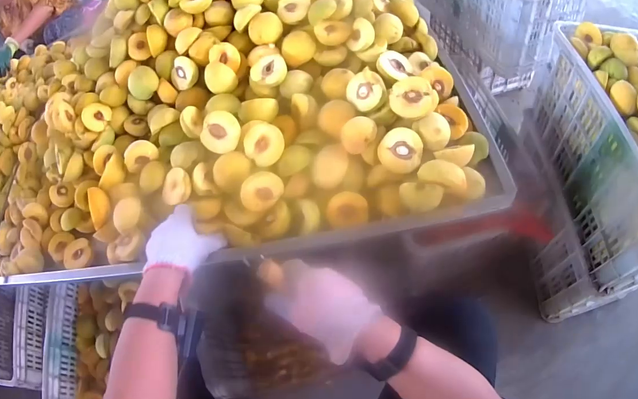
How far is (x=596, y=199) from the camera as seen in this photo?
54.6 cm

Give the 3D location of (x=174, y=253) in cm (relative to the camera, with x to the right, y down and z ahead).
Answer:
(-19.7, 7.4, 45.2)

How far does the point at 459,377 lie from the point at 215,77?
0.617m

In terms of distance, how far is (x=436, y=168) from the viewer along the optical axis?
1.588 ft

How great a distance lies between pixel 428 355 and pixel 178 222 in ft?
1.275

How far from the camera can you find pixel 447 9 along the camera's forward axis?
3.269 feet

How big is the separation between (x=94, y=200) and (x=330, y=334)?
18.48 inches

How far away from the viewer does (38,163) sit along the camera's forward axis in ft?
2.427

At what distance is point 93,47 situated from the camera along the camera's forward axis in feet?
2.117

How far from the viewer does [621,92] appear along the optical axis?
0.444m

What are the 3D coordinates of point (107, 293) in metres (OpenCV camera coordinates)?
(-0.559, 0.254, 0.789)

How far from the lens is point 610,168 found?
1.606 feet

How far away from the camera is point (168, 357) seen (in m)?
0.367

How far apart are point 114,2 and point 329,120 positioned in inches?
23.12

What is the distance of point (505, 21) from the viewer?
743 mm

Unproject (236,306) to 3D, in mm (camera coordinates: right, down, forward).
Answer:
(-207, 270, 846)
